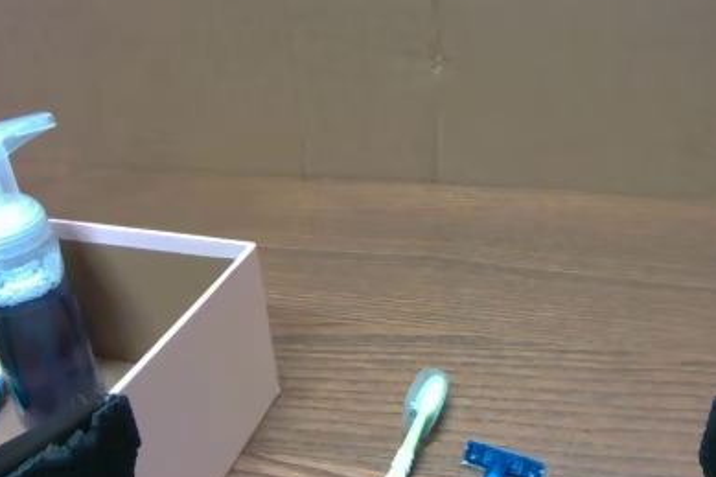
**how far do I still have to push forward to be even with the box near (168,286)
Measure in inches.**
About 8.9in

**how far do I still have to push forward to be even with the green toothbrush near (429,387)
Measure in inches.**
About 7.6in

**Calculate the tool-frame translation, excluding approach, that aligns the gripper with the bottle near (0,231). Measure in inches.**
Left by 8.2in and down by 2.4in

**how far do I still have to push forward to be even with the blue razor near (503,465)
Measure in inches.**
About 5.8in

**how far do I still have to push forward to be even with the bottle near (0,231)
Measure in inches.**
About 7.6in

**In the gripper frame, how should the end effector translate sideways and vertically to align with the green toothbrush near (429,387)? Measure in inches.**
Right by 0.4in and down by 6.3in

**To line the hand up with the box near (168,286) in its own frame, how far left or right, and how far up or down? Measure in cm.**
Left by 14.3cm and down by 11.3cm

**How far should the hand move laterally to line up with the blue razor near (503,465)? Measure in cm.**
Right by 4.5cm

